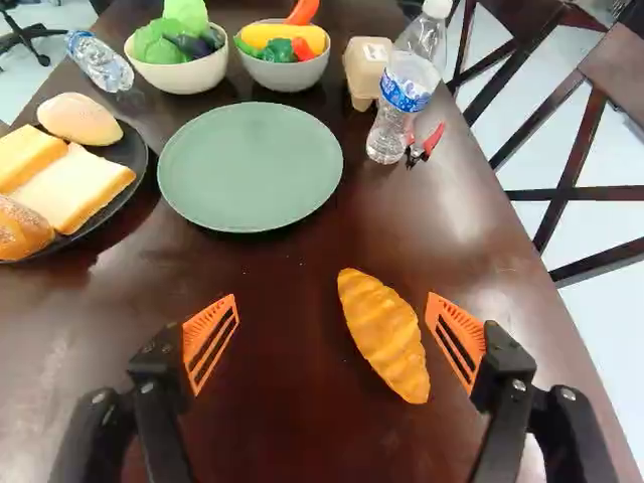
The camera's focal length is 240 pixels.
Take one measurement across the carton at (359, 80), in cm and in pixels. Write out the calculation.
Real span ≈ 13.7 cm
Opposite edges: (353, 106), (371, 36)
Span in pixels = sqrt((371 - 353)^2 + (106 - 36)^2) = 72 px
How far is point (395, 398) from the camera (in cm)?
23.3
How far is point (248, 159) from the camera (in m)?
0.359
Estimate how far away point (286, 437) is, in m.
0.213
